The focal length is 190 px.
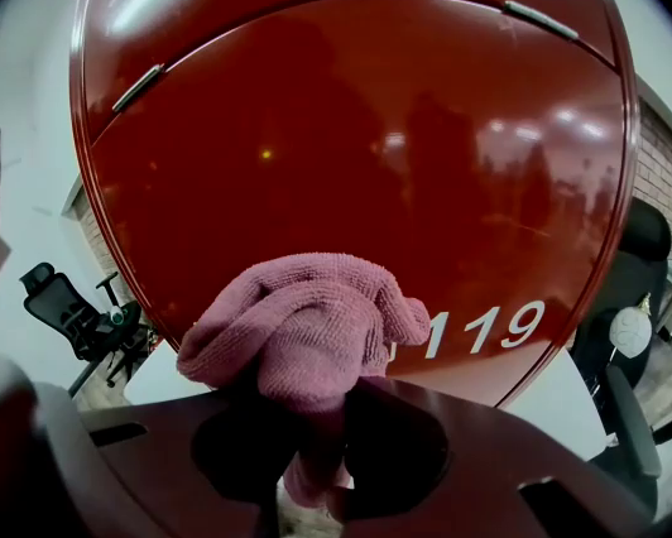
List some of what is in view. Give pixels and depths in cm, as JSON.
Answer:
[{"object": "pink cloth", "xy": [305, 325], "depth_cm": 7.8}]

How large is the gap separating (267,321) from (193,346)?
43mm

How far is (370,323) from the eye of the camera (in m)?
0.088

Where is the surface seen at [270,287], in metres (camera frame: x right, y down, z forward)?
(-0.032, 0.009, 0.090)

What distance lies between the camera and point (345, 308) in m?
0.082

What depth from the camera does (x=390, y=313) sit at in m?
0.093

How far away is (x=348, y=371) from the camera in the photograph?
76mm

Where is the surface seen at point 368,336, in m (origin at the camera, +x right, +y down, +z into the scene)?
(0.016, 0.032, 0.087)

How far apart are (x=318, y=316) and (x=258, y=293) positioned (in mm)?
34

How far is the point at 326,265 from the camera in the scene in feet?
0.297

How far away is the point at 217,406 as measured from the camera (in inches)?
2.07

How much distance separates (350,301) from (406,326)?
0.116 ft

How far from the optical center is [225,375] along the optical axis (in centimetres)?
7.1

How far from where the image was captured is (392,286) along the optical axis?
9.3 centimetres
